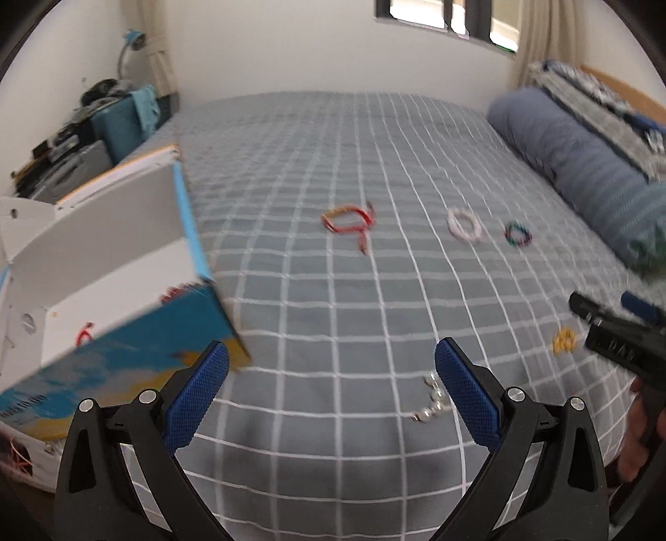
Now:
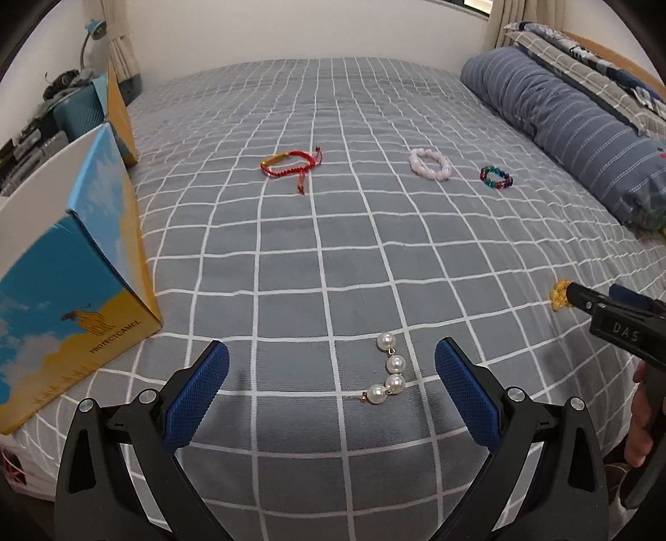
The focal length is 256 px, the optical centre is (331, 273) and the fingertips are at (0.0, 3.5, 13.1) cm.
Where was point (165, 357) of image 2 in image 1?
[257, 387]
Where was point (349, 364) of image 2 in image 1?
[406, 394]
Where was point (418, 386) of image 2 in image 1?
[453, 410]
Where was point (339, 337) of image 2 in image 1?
[398, 374]
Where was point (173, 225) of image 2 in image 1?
[251, 271]
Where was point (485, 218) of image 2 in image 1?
[507, 279]
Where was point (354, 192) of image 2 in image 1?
[405, 254]
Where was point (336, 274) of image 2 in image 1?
[395, 326]
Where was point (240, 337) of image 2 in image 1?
[323, 373]
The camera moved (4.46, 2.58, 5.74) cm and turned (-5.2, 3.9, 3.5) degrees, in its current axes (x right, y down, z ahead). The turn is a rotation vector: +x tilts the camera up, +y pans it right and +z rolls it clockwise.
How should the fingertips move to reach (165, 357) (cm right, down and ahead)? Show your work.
Same point in image 1: (257, 387)
Lens distortion: too large to triangulate
Depth by eye ≈ 14.4 cm
Right of the camera ≈ -11.5 cm
Down from the camera ≈ 5.9 cm
From the fingertips = (right, down, depth) − fingertips = (-11.5, 5.9, 14.4) − (0.0, 3.5, 13.1) = (-11.5, 2.4, 1.3) cm
Between the fingers? no
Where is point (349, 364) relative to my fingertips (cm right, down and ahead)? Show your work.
Same point in image 1: (406, 394)
Lens distortion: too large to triangulate
Depth by eye ≈ 14.9 cm
Right of the camera ≈ 1.1 cm
Down from the camera ≈ 5.6 cm
From the fingertips = (right, down, depth) − fingertips = (1.1, 5.6, 14.9) − (0.0, 3.5, 13.1) = (1.1, 2.1, 1.8) cm
Between the fingers? no
